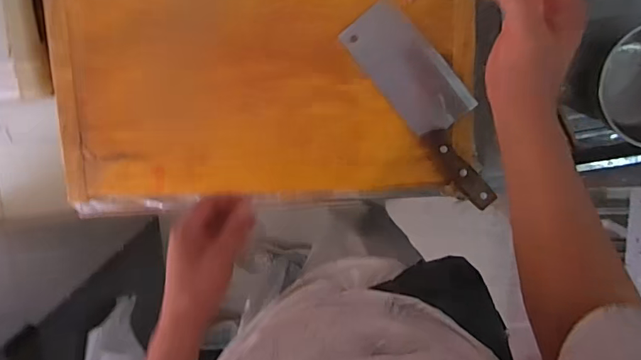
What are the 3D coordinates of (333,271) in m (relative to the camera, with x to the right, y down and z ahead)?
(0.016, 0.124, 0.624)

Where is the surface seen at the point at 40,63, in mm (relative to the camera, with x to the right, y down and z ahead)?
(-407, -170, 625)

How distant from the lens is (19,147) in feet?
4.993

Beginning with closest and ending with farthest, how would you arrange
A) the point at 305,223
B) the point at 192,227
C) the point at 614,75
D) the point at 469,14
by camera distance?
the point at 192,227
the point at 469,14
the point at 614,75
the point at 305,223

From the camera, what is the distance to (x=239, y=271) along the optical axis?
1.505 metres

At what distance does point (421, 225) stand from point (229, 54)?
821mm

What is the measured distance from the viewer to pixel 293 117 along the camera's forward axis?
0.626m

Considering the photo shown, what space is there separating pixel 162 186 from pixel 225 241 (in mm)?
204

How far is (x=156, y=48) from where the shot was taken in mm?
603

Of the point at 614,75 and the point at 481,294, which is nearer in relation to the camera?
the point at 481,294

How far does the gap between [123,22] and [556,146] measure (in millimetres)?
546

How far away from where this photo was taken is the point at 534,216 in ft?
1.438

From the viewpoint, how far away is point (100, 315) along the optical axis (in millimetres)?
1063

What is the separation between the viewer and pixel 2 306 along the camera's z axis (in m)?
1.603

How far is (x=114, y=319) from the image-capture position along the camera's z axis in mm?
1053

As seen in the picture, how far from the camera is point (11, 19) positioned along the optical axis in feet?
1.929

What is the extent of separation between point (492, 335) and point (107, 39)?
2.080 ft

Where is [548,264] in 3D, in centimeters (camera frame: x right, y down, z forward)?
(21.6, 7.9, 44.1)

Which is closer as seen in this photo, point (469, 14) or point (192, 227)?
point (192, 227)

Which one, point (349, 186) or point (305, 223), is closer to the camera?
point (349, 186)

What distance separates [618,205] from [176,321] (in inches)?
43.79

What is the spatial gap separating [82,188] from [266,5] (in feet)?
1.213

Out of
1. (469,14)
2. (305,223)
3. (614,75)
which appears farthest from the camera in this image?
(305,223)
